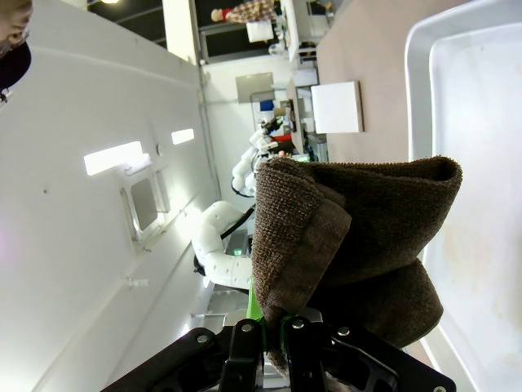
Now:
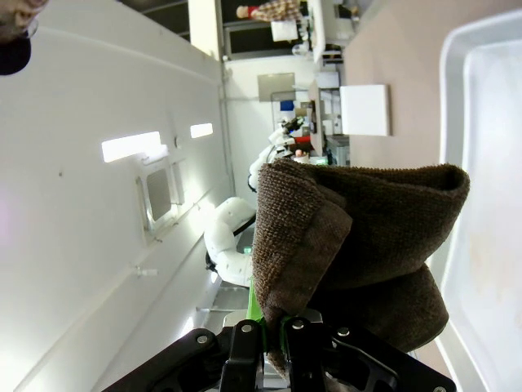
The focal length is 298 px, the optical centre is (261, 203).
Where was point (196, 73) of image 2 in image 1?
[174, 80]
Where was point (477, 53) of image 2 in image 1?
[441, 45]
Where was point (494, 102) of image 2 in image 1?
[459, 93]
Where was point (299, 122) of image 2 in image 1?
[279, 121]
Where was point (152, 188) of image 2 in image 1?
[137, 198]
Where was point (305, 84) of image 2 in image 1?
[283, 83]
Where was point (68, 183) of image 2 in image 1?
[54, 199]
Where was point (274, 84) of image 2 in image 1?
[252, 85]
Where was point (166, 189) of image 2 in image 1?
[151, 198]
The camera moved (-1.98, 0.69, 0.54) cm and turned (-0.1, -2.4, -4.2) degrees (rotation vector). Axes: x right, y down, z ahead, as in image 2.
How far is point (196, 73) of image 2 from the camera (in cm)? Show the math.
In image 1: (174, 80)
Lens distortion: too large to triangulate
Estimated depth ~ 460.2 cm
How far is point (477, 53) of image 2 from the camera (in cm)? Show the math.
In image 1: (441, 45)
Lens distortion: too large to triangulate
Estimated depth ~ 22.0 cm
